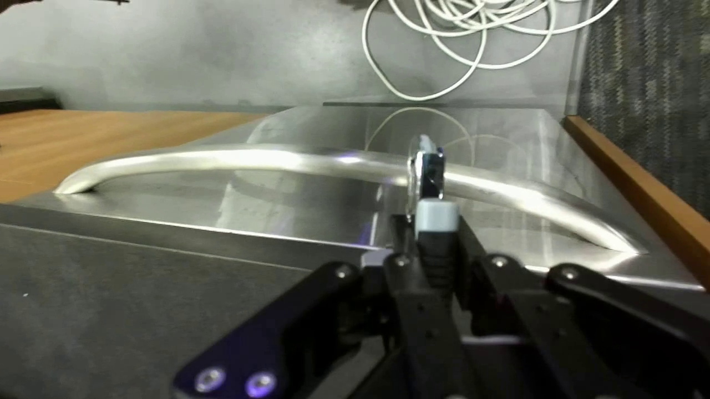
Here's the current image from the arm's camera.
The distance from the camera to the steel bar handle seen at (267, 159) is 34.6 centimeters.
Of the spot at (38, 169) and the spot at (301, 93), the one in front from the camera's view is the spot at (38, 169).
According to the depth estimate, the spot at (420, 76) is 103.1 centimeters from the camera.
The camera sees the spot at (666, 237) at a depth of 39.7 centimeters.
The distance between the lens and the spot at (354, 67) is 107.3 centimeters.
